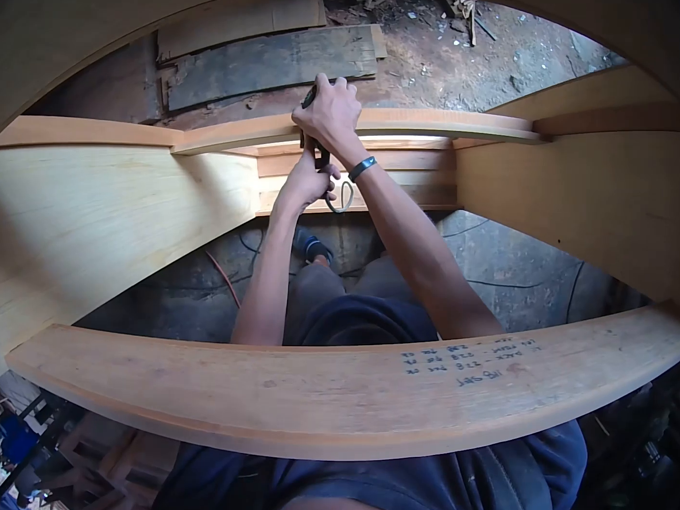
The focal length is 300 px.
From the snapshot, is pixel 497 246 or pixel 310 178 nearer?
pixel 310 178

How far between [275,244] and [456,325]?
259 millimetres

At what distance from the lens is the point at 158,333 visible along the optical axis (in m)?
1.664

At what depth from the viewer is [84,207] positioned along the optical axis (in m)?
0.325

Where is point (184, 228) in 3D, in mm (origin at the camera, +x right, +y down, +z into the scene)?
(-378, -67, 656)

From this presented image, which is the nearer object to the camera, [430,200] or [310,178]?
[310,178]

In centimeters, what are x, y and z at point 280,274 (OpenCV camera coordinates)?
(-8.4, 2.7, 41.0)

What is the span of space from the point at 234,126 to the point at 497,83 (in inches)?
57.53

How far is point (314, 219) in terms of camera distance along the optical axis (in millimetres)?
1354

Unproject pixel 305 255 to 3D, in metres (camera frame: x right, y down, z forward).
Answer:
(-0.163, 0.002, 1.386)

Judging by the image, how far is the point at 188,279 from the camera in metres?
1.466

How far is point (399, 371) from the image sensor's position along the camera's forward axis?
0.208m

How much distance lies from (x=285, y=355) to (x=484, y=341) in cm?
17.5

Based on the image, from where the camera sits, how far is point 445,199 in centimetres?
129.7

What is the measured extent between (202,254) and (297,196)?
1238 millimetres

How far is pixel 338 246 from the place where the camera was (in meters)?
1.422

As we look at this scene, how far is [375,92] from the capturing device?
1.252m

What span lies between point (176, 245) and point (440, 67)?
4.791ft

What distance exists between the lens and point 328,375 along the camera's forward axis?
0.208 meters

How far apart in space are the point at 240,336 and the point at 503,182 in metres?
0.872
